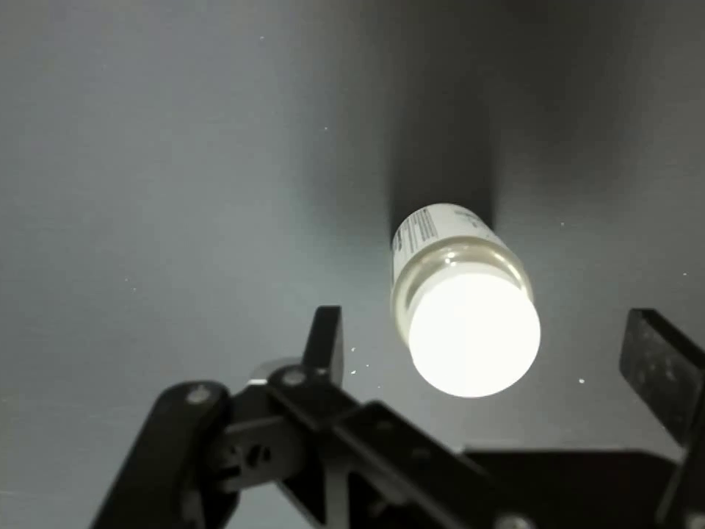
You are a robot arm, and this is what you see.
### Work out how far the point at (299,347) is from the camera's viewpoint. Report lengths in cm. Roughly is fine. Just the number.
29

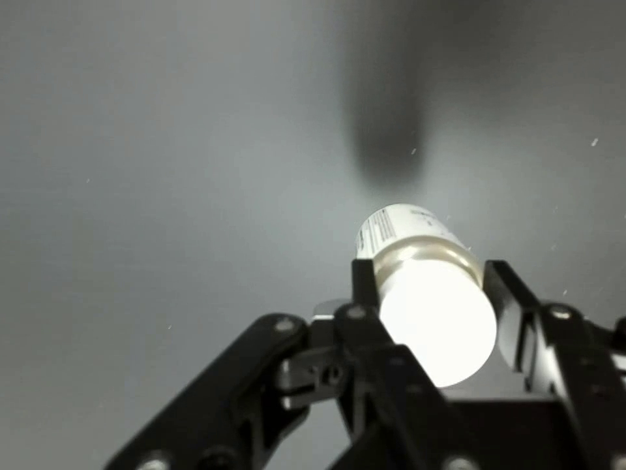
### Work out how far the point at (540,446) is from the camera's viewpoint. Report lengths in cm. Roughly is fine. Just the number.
8

